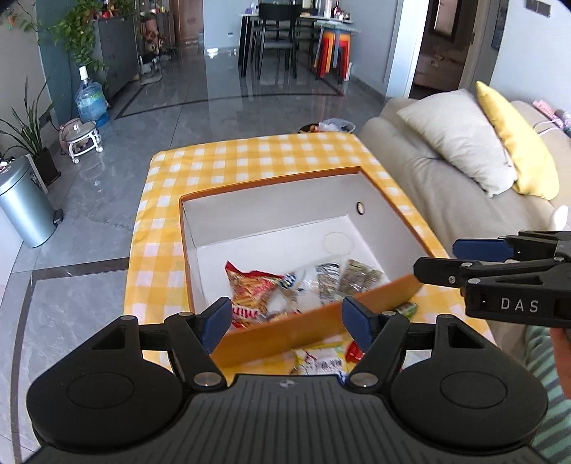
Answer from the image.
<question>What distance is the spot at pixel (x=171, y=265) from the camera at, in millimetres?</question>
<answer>399 mm</answer>
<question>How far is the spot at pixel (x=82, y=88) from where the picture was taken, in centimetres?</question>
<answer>138.6 cm</answer>
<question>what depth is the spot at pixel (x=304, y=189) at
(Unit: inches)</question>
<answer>16.1 in</answer>
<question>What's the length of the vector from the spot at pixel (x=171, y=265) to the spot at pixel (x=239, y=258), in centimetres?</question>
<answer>11.3 cm</answer>
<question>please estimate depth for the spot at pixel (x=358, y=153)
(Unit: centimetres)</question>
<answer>65.4 cm</answer>
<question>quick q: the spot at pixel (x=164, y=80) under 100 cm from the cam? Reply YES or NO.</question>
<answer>NO</answer>
